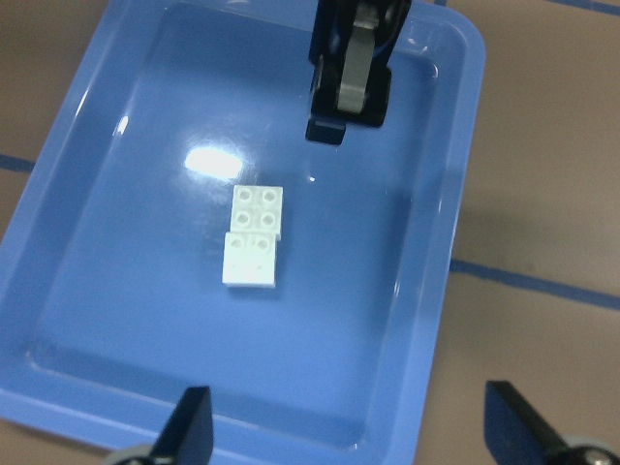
* **required jaw opening for the block @ (248, 266):** 32 millimeters
